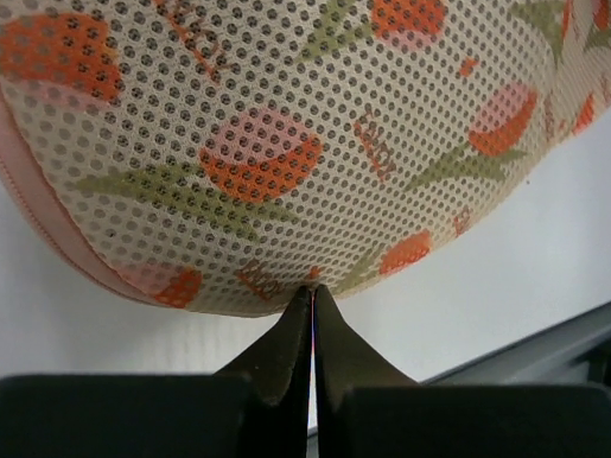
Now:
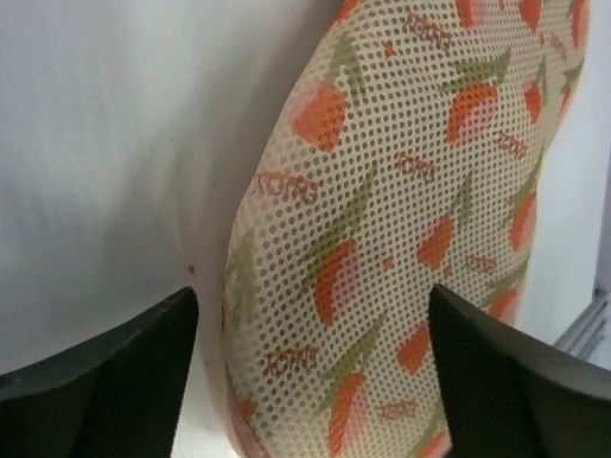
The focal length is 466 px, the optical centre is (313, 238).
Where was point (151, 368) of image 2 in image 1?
on the gripper
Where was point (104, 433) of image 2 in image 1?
on the gripper
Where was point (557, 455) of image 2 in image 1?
on the gripper
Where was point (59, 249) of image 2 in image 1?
out of view
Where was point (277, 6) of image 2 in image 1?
out of view
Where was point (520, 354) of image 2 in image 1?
on the gripper
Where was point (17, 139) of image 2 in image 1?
out of view
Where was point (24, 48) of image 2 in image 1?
out of view
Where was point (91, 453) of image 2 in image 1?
on the gripper
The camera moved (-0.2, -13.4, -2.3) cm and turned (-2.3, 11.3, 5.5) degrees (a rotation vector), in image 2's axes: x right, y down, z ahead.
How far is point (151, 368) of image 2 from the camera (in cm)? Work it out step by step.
Match in image 1: it moves with the camera, so can't triangulate
Depth ≈ 10.7 cm
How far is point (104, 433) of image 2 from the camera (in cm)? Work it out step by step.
Match in image 1: it moves with the camera, so can't triangulate
Depth ≈ 8.4 cm
